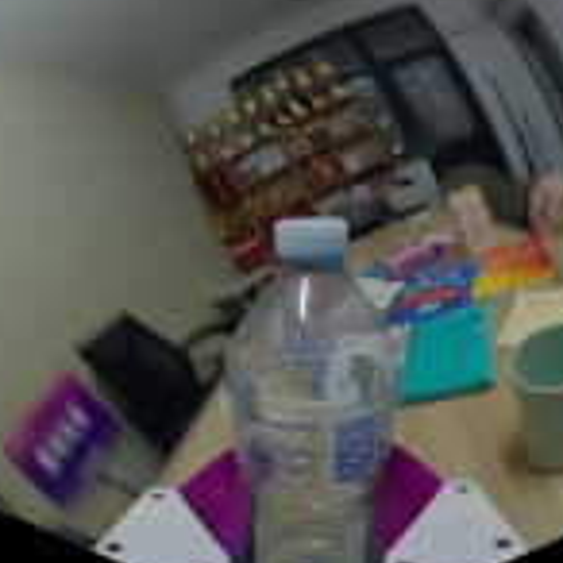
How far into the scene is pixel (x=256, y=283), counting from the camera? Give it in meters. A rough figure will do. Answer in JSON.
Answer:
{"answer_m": 2.7}
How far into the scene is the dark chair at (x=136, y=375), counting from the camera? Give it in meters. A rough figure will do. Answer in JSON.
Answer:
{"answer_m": 1.5}
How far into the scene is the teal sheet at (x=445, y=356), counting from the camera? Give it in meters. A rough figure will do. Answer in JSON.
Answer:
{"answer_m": 0.4}
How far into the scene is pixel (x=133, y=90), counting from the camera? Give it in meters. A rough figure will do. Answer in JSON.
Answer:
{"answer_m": 2.8}
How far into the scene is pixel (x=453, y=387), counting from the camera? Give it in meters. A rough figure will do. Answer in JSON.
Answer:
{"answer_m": 0.4}
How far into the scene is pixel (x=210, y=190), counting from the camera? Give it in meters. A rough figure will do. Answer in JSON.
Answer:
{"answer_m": 3.4}
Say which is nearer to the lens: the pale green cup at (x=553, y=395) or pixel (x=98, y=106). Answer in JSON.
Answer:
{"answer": "pale green cup at (x=553, y=395)"}
